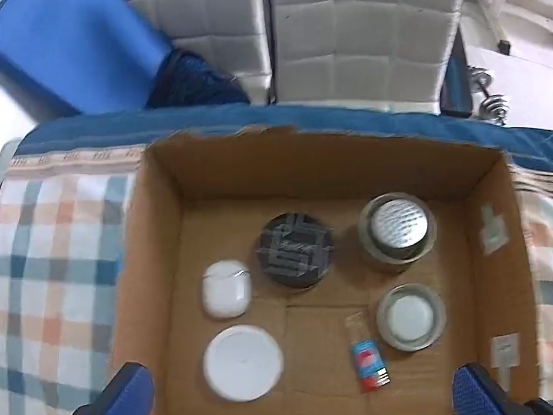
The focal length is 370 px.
Which direction, left or right, would the small red-blue packet at pixel 370,366 need to go to end up on the other side of the white-lidded jar as seen by the camera?
Left
If something struck the open cardboard box at pixel 502,281 on its left as seen in the photo, would the open cardboard box at pixel 502,281 move toward the edge or the middle of the frame?
The edge
Rotate the picture 90 degrees anticlockwise: which edge, bottom or top, is the open cardboard box at pixel 502,281 now closer to?
Top
If a scanner swept across the photo starting from its left edge, which would it reach first, the white-lidded jar or the small red-blue packet at pixel 370,366?
The white-lidded jar
